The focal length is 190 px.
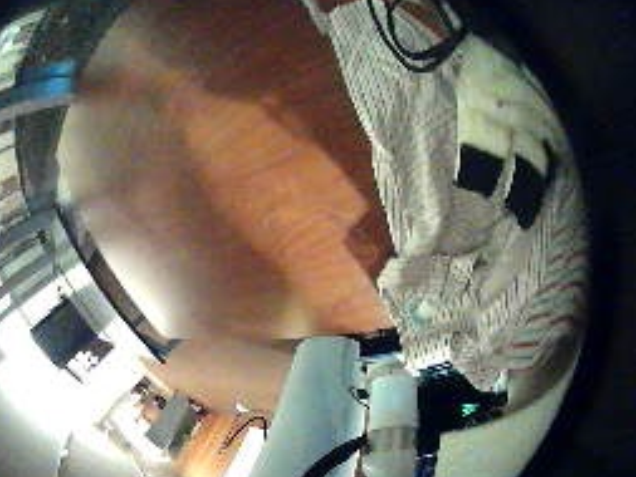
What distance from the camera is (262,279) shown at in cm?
21.8

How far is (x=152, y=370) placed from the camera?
2.993 meters

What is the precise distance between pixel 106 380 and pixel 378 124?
7496 mm

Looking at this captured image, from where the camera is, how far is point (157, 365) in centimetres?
259.2

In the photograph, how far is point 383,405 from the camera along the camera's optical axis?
26.0cm

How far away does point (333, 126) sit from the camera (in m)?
0.149

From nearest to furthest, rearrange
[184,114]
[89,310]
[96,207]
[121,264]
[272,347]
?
1. [184,114]
2. [96,207]
3. [121,264]
4. [89,310]
5. [272,347]

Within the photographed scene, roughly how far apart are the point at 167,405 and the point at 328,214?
6831 millimetres

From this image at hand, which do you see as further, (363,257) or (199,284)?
(199,284)

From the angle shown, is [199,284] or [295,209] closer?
[295,209]

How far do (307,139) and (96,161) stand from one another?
355 mm

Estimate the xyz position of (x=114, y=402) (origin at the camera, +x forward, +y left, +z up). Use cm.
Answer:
(196.6, 573.5, -510.3)

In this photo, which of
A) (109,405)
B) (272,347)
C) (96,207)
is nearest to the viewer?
(96,207)

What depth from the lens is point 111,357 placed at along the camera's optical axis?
2532mm

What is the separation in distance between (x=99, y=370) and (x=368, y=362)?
7109 millimetres

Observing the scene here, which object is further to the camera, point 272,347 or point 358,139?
point 272,347

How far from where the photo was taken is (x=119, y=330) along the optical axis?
467mm

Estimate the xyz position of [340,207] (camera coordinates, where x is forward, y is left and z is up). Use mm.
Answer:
(176, -21, 28)

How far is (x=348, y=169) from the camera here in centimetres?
16.2

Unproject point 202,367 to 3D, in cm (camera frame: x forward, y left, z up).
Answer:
(197.4, 156.6, -190.7)

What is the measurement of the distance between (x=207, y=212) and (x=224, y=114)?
0.108 metres

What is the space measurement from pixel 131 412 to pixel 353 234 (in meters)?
8.583

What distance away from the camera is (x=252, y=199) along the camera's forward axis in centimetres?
18.0
